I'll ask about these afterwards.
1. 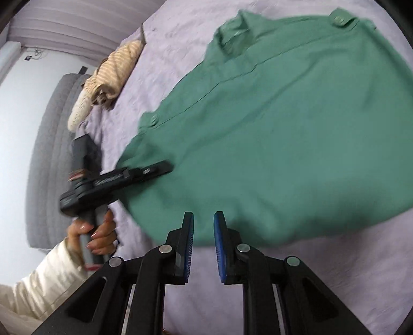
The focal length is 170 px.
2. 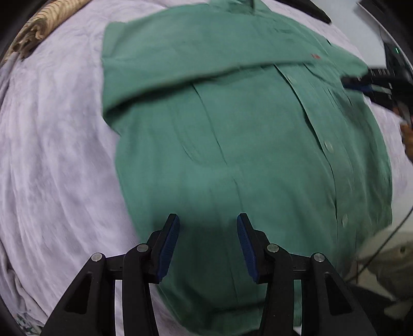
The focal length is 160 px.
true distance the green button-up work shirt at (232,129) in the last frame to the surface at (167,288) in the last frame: 16 cm
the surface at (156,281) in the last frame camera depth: 6 cm
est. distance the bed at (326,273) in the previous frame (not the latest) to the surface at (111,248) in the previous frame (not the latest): 26 cm
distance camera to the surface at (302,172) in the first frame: 13 cm
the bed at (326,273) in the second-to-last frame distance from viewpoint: 10 cm
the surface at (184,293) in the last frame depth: 12 cm
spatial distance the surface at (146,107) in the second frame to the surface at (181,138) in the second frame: 5 cm
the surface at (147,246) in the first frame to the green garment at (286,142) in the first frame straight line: 33 cm
